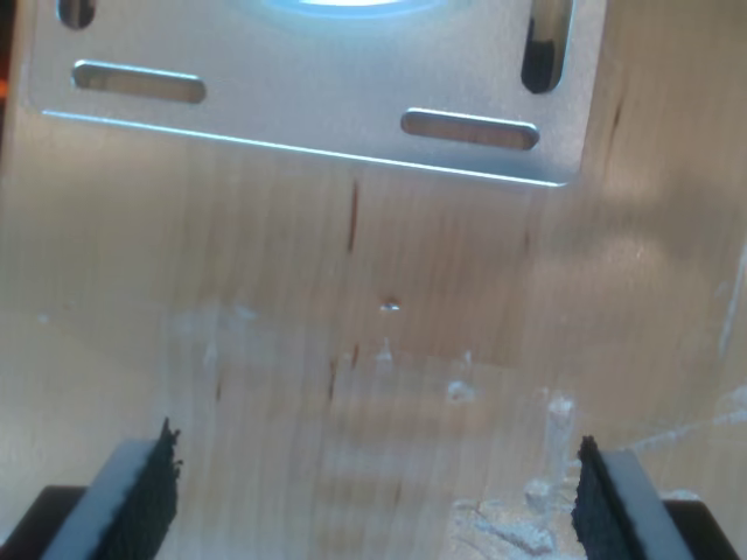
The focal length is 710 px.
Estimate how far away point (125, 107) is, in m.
0.17
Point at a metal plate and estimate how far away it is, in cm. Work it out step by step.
Position in the image: (315, 105)
Opposite edges: (26, 93), (591, 93)
Apparent size = 591 - 26 = 565 px
Real size: about 12.9 cm
Depth = focal length * real size / apparent size = 710 * 12.9 / 565 = 16.2 cm
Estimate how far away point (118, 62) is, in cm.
16.3
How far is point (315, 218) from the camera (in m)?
0.17
